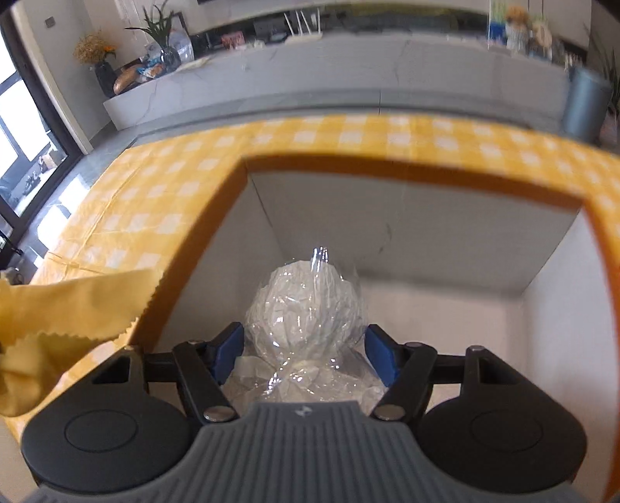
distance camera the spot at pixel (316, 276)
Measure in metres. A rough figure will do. 0.13 m
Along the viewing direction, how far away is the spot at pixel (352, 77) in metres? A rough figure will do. 1.28 m
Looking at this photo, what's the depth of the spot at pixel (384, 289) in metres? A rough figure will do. 0.22 m
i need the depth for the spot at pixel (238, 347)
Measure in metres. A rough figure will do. 0.12 m
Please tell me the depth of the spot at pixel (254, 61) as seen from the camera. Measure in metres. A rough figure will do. 1.30 m
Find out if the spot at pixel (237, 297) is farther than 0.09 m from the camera yes
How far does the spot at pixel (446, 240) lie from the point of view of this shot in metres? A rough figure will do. 0.16 m
